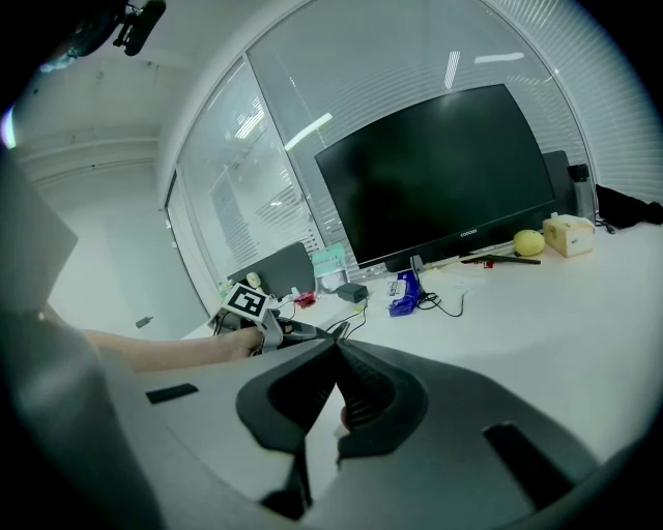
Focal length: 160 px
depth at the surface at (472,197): 28.0cm
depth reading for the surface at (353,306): 41.5cm
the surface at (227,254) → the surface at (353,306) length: 109.8cm
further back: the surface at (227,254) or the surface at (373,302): the surface at (227,254)
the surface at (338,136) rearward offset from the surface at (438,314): 22.9cm
